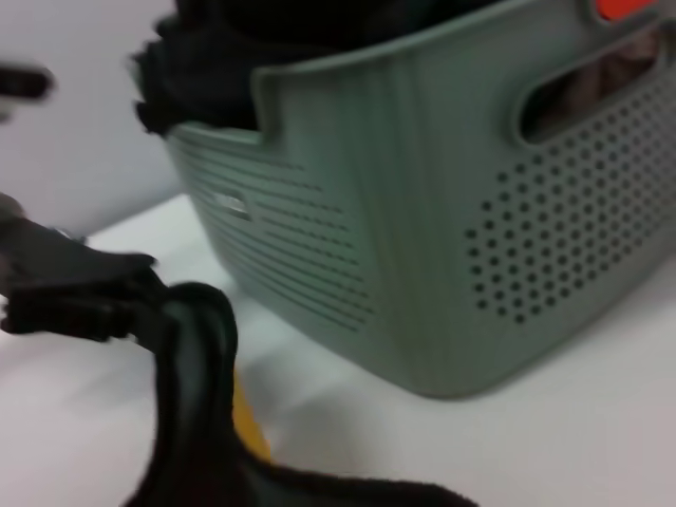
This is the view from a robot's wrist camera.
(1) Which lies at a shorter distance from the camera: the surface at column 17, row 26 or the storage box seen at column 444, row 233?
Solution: The storage box seen at column 444, row 233.
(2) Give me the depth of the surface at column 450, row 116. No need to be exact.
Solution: 0.27 m.
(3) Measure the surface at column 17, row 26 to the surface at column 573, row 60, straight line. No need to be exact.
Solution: 0.62 m.
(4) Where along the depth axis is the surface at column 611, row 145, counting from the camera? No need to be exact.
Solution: 0.33 m.
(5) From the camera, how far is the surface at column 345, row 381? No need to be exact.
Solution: 0.39 m.
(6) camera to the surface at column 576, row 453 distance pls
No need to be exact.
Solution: 0.30 m.
